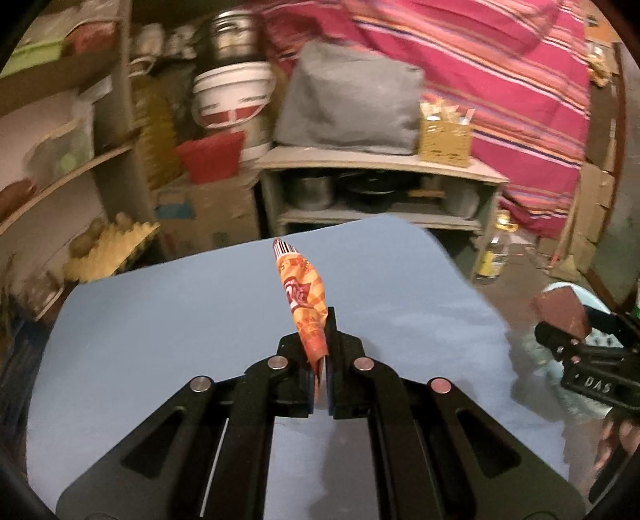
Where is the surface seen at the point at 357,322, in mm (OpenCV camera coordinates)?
(43, 79, 277)

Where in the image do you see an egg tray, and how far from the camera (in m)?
(107,248), 0.535 m

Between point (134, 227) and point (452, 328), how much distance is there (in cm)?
85.4

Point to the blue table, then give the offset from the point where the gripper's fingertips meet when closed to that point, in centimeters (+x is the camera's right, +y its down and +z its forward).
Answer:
[159,340], offset (-20.3, 7.4, 12.1)

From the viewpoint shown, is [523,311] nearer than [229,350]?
No

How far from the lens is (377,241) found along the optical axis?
16.11 inches

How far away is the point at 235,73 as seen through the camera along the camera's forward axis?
630mm

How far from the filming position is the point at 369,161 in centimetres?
63.4

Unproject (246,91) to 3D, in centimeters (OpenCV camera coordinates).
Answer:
(-25.5, -56.5, 68.9)

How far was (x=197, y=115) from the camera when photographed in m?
0.751

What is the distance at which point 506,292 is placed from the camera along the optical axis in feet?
3.079

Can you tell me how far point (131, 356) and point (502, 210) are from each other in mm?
1425

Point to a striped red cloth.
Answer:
(499,80)

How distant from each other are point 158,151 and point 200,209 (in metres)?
0.317

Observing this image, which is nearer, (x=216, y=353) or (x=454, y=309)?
(x=216, y=353)

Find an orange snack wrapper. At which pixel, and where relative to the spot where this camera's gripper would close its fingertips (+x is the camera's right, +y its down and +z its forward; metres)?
(302, 296), offset (-0.008, -0.015, -0.014)

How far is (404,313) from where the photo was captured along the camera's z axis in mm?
282

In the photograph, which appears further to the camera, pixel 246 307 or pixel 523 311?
pixel 523 311

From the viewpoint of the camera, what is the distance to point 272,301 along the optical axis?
30.8 centimetres

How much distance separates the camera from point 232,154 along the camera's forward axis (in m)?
0.650

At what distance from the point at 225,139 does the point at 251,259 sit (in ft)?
1.431
